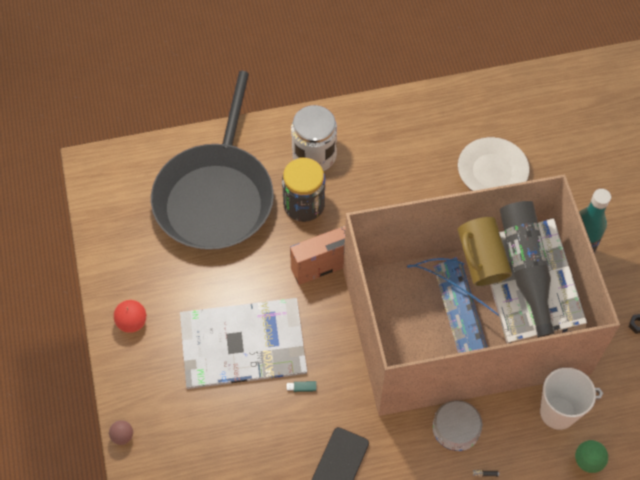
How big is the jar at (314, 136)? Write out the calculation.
True span ≈ 10.7 cm
Edge pixels: (314, 105), (314, 160)
Span in the image = 160 - 105 = 55 px
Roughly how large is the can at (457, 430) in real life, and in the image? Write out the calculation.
True span ≈ 8.9 cm
Edge pixels: (457, 400), (457, 450)
Span in the image = 450 - 400 = 50 px
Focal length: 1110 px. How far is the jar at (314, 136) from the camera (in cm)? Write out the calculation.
Distance from the camera = focal length * true span / span in the image = 1110 * 10.7 / 55 = 215.9 cm
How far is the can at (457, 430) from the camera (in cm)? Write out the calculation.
Distance from the camera = focal length * true span / span in the image = 1110 * 8.9 / 50 = 197.6 cm
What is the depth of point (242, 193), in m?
2.21
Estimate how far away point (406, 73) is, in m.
3.52
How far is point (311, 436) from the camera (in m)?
1.97
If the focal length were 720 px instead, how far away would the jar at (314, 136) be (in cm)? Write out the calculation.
Distance from the camera = focal length * true span / span in the image = 720 * 10.7 / 55 = 140.1 cm
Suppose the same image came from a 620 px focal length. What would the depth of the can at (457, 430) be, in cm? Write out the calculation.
Distance from the camera = focal length * true span / span in the image = 620 * 8.9 / 50 = 110.4 cm
